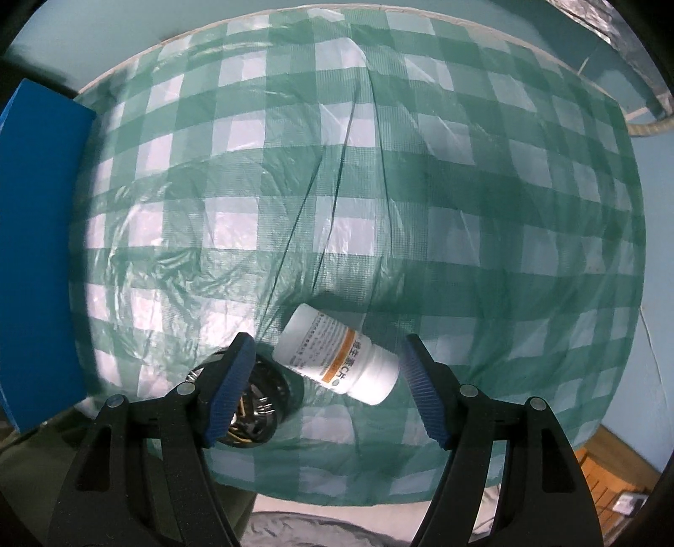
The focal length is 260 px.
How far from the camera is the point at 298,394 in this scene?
141 millimetres

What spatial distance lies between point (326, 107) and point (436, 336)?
0.145 m

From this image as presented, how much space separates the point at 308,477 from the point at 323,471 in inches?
0.55

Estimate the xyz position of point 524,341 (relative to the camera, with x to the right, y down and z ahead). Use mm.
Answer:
(128, 44, 128)

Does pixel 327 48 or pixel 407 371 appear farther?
pixel 327 48

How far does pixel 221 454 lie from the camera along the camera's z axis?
0.492ft

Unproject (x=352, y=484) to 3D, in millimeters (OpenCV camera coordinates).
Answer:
(19, 156, 144)

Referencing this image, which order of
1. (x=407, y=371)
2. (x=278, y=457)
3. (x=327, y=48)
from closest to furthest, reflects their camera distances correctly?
1. (x=407, y=371)
2. (x=327, y=48)
3. (x=278, y=457)

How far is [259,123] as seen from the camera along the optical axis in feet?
0.439

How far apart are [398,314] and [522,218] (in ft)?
0.324

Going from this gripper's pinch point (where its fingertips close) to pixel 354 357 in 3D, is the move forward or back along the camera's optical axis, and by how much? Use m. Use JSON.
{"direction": "back", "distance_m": 0.018}

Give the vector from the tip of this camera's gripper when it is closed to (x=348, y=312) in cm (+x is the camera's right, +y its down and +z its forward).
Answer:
(1.0, -1.5, 0.7)

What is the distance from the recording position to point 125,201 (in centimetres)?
14.4

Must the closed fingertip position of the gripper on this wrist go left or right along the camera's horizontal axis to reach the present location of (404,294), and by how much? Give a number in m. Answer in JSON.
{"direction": "right", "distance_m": 0.040}

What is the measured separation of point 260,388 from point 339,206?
0.105 metres

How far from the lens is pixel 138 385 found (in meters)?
0.152

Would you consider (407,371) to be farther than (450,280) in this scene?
No

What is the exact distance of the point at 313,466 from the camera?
0.145 m

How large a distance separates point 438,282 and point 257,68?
0.586ft

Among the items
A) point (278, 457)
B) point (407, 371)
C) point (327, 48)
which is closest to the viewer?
point (407, 371)

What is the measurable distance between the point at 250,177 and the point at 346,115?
0.215ft

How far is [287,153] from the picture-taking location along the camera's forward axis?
134 mm

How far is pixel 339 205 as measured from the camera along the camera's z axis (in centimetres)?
13.3

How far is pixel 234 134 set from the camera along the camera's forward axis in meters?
0.135

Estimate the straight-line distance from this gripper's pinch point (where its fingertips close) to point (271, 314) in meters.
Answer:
0.036

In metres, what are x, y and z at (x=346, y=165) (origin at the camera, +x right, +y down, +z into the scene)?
(0.010, -0.057, 0.131)

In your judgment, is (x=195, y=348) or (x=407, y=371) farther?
(x=195, y=348)
